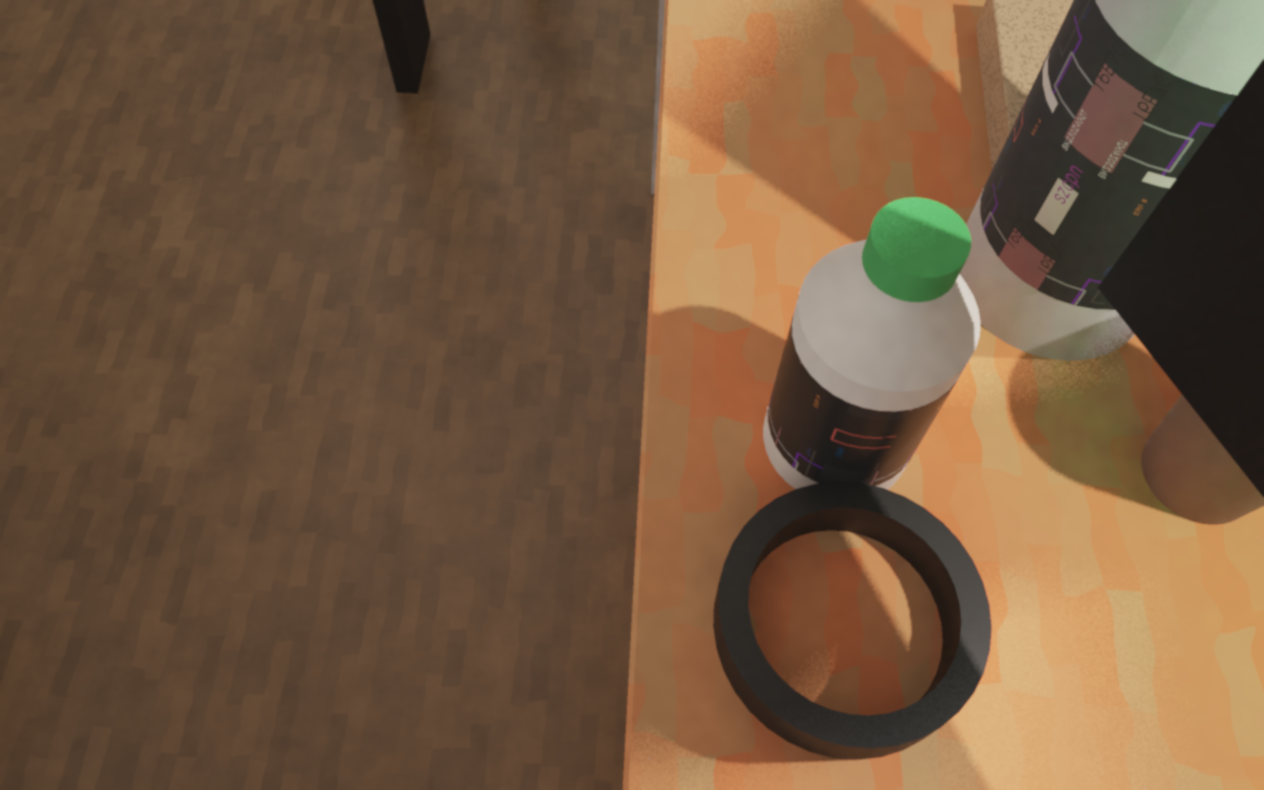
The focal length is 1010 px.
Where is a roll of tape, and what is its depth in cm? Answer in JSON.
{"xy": [922, 554], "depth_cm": 38.0}
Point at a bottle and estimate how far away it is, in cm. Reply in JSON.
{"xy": [873, 350], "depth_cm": 31.8}
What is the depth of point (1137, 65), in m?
0.315
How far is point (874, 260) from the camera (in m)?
0.302
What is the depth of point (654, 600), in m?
0.386
